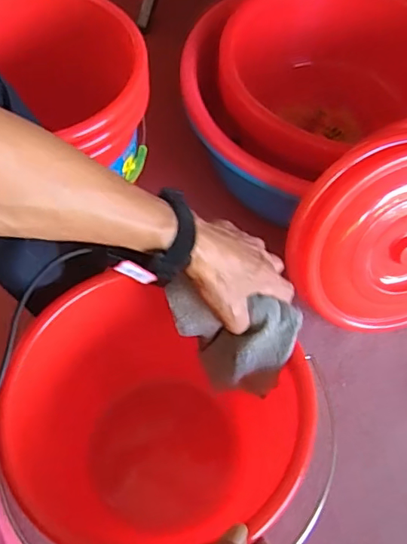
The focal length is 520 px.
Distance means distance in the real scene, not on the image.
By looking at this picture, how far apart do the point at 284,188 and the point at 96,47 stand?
1.136ft

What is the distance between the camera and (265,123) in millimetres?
782

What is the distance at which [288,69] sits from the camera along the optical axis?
1020 millimetres

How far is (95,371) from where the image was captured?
673 mm

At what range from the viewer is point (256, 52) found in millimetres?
999

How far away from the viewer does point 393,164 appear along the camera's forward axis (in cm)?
67.7

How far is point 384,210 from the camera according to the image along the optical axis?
72.5 cm

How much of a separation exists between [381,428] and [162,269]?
1.566 feet

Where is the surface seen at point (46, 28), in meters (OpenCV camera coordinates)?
(-0.227, -0.350, 0.779)

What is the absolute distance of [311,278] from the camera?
30.23 inches

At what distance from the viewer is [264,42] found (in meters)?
0.997

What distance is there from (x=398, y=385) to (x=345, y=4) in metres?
0.682

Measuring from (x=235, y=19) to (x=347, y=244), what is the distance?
1.610 ft

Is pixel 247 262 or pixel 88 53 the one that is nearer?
pixel 247 262

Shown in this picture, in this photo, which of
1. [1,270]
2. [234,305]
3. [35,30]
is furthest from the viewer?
[35,30]

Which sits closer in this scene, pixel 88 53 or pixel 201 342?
pixel 201 342

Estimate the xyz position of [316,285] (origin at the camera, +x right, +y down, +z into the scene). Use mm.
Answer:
(170, 21, 773)

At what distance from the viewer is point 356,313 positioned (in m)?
0.794

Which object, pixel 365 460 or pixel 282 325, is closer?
pixel 282 325

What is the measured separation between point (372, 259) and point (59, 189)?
523mm

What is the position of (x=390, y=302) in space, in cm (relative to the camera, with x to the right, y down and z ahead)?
(28.9, 4.9, 79.3)

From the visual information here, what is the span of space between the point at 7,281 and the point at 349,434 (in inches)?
19.89

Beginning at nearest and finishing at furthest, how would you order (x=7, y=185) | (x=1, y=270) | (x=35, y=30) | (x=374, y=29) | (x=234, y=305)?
(x=7, y=185) → (x=234, y=305) → (x=1, y=270) → (x=35, y=30) → (x=374, y=29)
